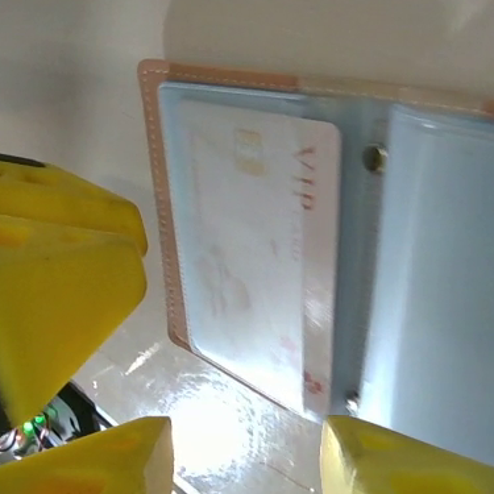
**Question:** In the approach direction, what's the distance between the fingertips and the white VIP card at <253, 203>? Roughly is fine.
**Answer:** Approximately 6 centimetres.

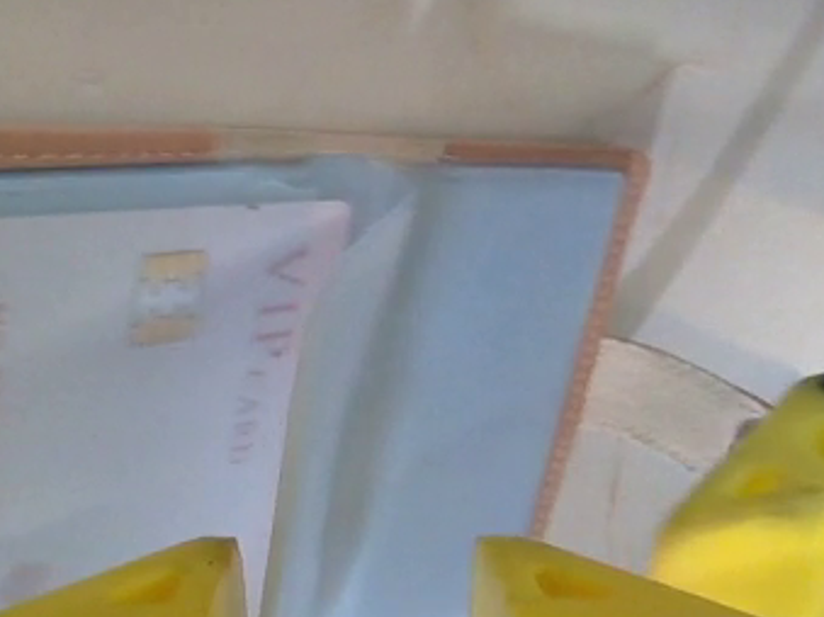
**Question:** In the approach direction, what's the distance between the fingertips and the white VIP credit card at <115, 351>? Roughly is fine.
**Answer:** Approximately 3 centimetres.

